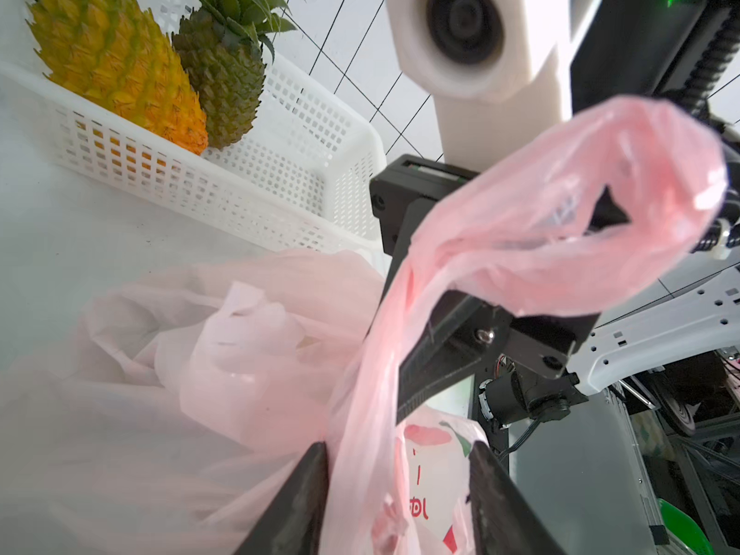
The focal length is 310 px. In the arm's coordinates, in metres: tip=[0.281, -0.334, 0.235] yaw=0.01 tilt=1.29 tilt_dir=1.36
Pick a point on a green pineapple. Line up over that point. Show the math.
Green pineapple: at (220, 39)
Going straight down, the gripper lands at: (206, 527)
Offset right in the image ≈ -0.145 m (measured in the arm's xy plane; from this camera angle, the point appears right of the landing spot)
Offset up in the image ≈ 0.342 m
Image right, in the arm's axes = (cos(yaw), sin(yaw)) = (cos(0.01), sin(0.01)) = (1.000, 0.010)
Image up, in the arm's axes = (-sin(yaw), cos(yaw)) = (-0.010, 1.000)
Move = offset right * image right + offset up * image up = -0.145 * (1.000, 0.010) + 0.342 * (-0.010, 1.000) = (-0.148, 0.341) m
New position = tip + move = (0.281, -0.334) + (-0.148, 0.341) = (0.133, 0.007) m
Distance to move = sqrt((-0.148)^2 + 0.341^2) = 0.372 m
Lined up before moving (within 0.02 m)? 0.372 >= 0.02, so no
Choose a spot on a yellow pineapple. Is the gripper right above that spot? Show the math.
Yellow pineapple: at (106, 52)
Going straight down, the gripper lands at: (206, 527)
Offset right in the image ≈ -0.190 m
Offset up in the image ≈ 0.247 m
Image right, in the arm's axes = (cos(yaw), sin(yaw)) = (cos(0.01), sin(0.01)) = (1.000, 0.010)
Image up, in the arm's axes = (-sin(yaw), cos(yaw)) = (-0.010, 1.000)
Move = offset right * image right + offset up * image up = -0.190 * (1.000, 0.010) + 0.247 * (-0.010, 1.000) = (-0.192, 0.245) m
New position = tip + move = (0.281, -0.334) + (-0.192, 0.245) = (0.089, -0.089) m
Distance to move = sqrt((-0.192)^2 + 0.245^2) = 0.311 m
Lined up (within 0.02 m)? 0.311 >= 0.02, so no
